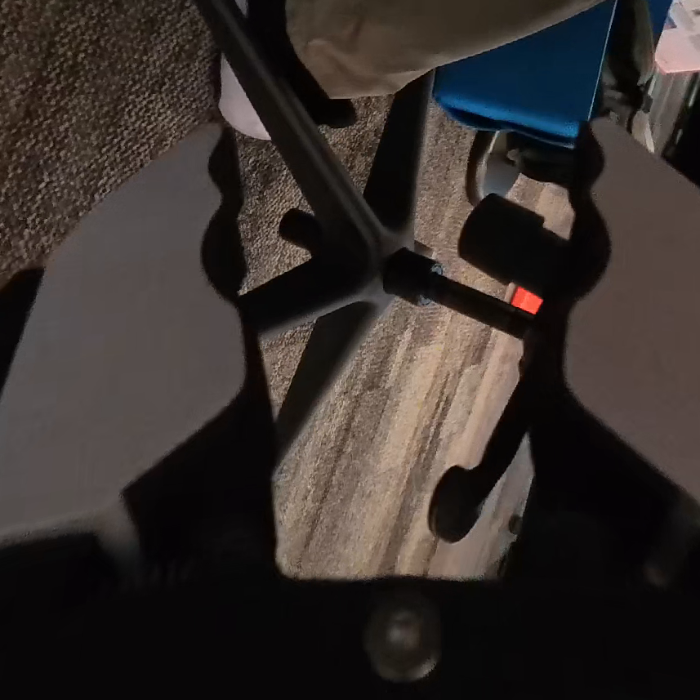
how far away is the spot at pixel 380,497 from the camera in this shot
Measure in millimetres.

about 1518 mm

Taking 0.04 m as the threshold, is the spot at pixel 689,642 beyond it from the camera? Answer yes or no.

yes

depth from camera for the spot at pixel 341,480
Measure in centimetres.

about 132.3 cm

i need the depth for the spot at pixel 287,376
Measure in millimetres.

about 1008 mm

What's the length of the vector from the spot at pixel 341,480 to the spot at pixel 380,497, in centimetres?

about 22.1 cm

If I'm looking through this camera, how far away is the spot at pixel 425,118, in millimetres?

about 713 mm

